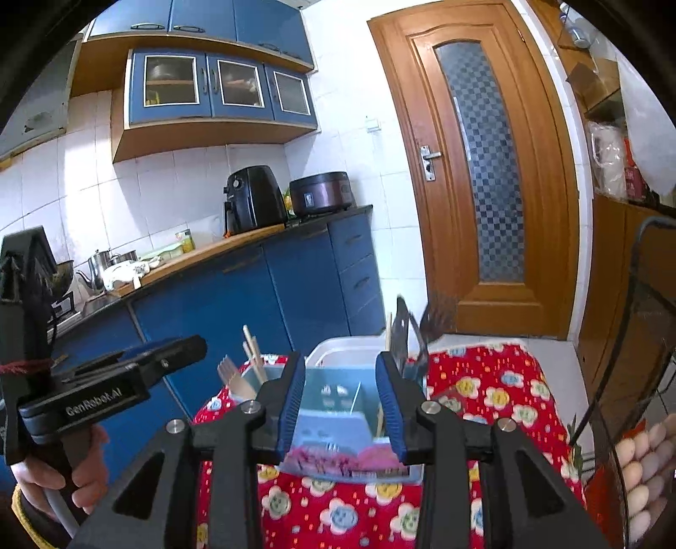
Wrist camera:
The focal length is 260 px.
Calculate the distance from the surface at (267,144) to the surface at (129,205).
Straight-line distance, the surface at (267,144) to the surface at (129,205): 0.937m.
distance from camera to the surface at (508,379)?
The surface at (508,379) lies at roughly 0.318m from the camera.
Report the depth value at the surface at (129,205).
The distance between the lens and the surface at (129,205) is 0.786m.
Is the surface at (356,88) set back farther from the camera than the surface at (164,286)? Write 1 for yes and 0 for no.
1
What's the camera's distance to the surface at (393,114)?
The photo places the surface at (393,114) at a depth of 1.092m.
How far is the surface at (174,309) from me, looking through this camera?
The photo places the surface at (174,309) at a depth of 0.571m.
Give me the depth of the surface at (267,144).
The surface at (267,144) appears at a camera distance of 1.391m.
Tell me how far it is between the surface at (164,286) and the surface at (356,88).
A string stretched from the surface at (164,286) to the surface at (356,88) would measure 1.369m.
